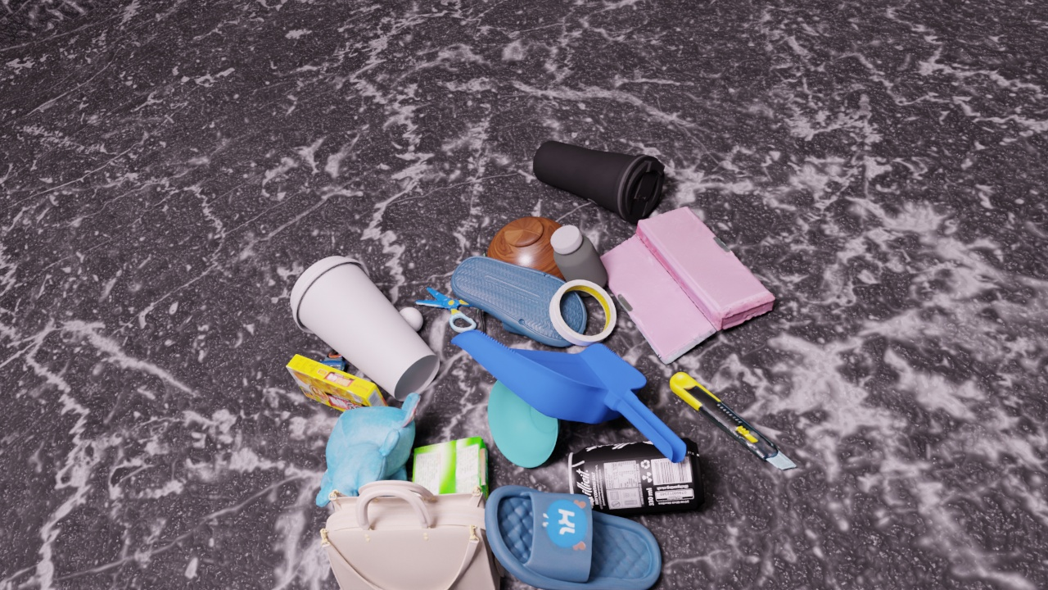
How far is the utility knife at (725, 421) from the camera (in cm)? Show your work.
Opposite edges: (671, 376), (790, 468)
True span across the line of sight ≈ 18.4 cm
Span in the image = sqrt((790 - 671)^2 + (468 - 376)^2) = 150 px
Focal length ≈ 750 px
Distance = focal length * true span / span in the image = 750 * 18.4 / 150 = 92.0 cm
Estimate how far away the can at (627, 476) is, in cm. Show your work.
Opposite edges: (568, 483), (700, 473)
True span across the line of sight ≈ 15.2 cm
Span in the image = sqrt((700 - 568)^2 + (483 - 473)^2) = 132 px
Distance = focal length * true span / span in the image = 750 * 15.2 / 132 = 86.4 cm
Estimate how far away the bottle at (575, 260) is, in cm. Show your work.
Opposite edges: (569, 224), (603, 287)
True span across the line of sight ≈ 10.3 cm
Span in the image = sqrt((603 - 569)^2 + (287 - 224)^2) = 72 px
Distance = focal length * true span / span in the image = 750 * 10.3 / 72 = 107.3 cm
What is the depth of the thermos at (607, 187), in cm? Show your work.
Opposite edges: (540, 145), (660, 200)
True span across the line of sight ≈ 21.5 cm
Span in the image = sqrt((660 - 540)^2 + (200 - 145)^2) = 132 px
Distance = focal length * true span / span in the image = 750 * 21.5 / 132 = 122.2 cm
